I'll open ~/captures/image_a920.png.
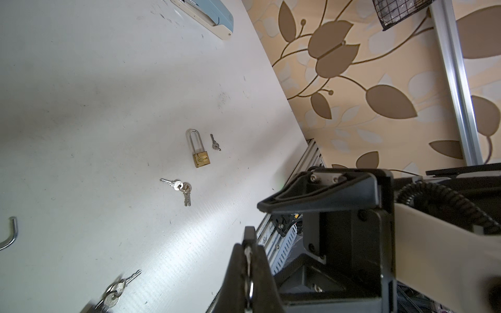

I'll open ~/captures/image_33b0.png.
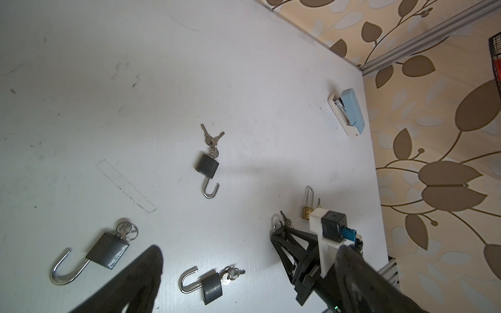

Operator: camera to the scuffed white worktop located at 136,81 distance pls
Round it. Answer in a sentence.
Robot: It's roughly 26 cm from the lens.
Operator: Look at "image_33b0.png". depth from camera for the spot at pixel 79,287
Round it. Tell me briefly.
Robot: Estimated at 20 cm.
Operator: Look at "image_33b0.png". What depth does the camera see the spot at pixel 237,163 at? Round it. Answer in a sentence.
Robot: It's 34 cm away.
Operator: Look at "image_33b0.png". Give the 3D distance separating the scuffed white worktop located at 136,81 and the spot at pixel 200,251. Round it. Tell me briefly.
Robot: About 26 cm.
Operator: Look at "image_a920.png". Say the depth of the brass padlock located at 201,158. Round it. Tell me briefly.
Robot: Approximately 35 cm.
